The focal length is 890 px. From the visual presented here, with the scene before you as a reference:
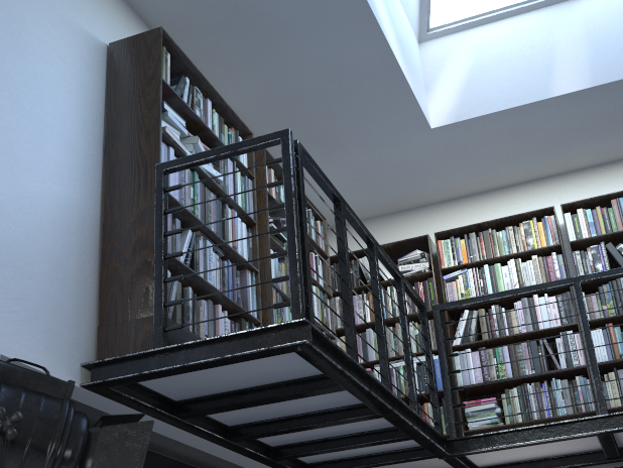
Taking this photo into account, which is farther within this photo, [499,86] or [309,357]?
[499,86]

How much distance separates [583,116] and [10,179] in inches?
153

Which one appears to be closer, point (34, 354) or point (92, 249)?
point (34, 354)

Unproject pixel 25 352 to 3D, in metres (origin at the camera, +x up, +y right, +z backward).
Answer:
(-0.42, -1.02, -3.21)

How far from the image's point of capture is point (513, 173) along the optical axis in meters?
6.48

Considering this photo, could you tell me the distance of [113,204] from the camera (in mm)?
3890

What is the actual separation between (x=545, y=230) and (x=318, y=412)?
2559 millimetres

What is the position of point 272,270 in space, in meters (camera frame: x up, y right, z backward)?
(-0.20, -0.22, -4.96)

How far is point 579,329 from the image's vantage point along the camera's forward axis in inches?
226

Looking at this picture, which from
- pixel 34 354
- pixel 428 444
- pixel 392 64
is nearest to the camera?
pixel 34 354

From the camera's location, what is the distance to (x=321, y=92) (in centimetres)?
542

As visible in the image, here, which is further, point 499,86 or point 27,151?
point 499,86

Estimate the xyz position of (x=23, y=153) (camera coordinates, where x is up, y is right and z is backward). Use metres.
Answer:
(0.31, -1.11, -3.47)

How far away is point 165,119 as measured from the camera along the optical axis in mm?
4066

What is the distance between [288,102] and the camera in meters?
5.49

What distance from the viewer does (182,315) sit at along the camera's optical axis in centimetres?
385

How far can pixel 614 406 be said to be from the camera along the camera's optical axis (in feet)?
18.0

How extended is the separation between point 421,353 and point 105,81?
2.97m

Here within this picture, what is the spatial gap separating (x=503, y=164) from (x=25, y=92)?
3.75m

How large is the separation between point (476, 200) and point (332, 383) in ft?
10.7

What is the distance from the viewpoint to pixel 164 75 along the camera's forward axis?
425cm

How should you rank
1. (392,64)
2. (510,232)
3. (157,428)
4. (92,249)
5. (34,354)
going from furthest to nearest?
(510,232) → (392,64) → (157,428) → (92,249) → (34,354)

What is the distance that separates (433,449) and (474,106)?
7.38 ft
